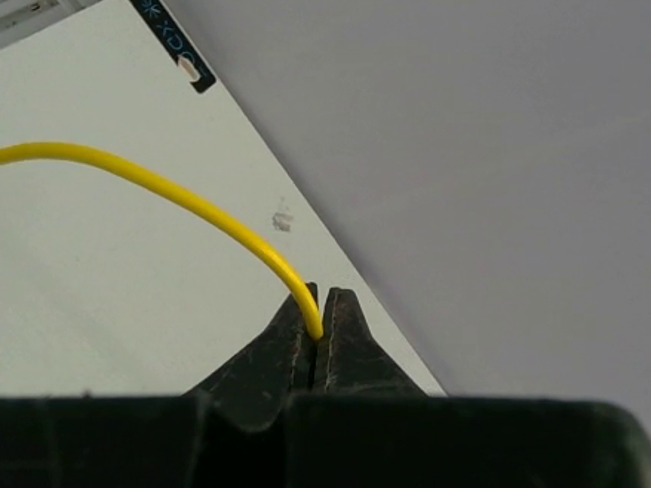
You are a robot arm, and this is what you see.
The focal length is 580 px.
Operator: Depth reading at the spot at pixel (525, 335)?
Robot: 26.6 inches.
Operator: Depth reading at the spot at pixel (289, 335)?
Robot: 4.3 inches.
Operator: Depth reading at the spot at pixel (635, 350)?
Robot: 24.6 inches.
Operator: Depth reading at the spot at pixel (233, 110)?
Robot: 24.0 inches.
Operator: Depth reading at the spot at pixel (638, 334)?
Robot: 24.0 inches.
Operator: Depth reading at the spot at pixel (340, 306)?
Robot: 5.1 inches.
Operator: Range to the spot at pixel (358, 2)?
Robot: 19.7 inches.
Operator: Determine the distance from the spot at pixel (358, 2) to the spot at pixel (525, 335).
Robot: 16.4 inches.
